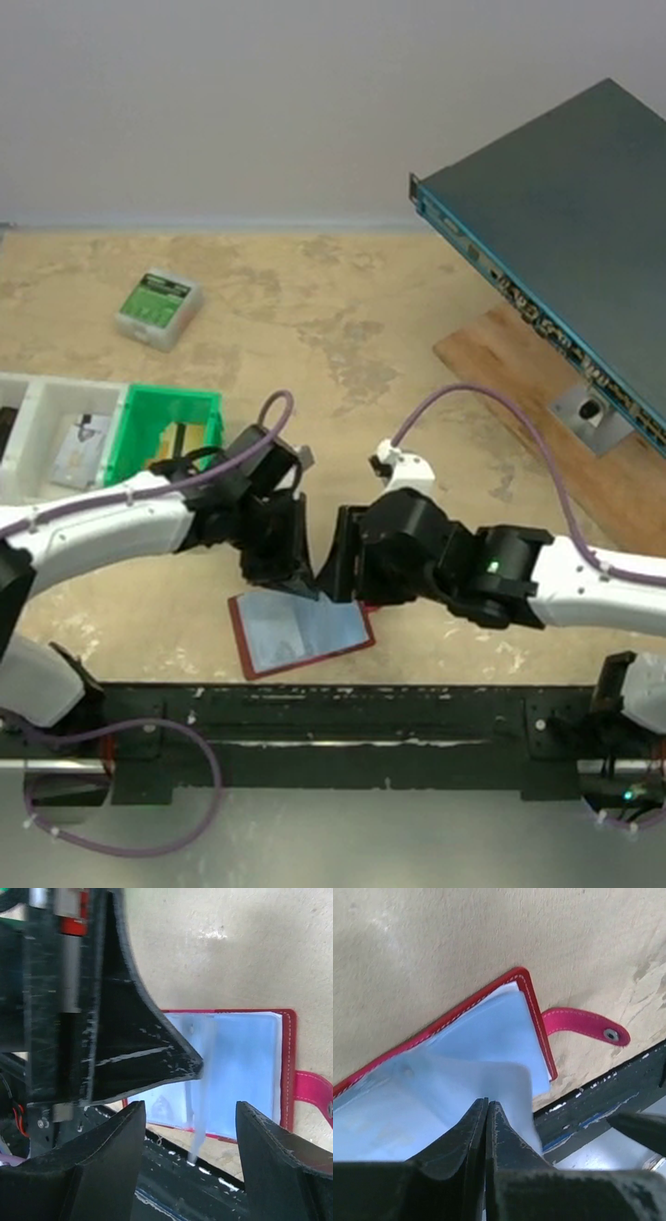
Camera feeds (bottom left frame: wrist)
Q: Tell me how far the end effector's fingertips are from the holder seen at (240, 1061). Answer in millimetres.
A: About 82 millimetres
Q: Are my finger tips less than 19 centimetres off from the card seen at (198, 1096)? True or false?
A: True
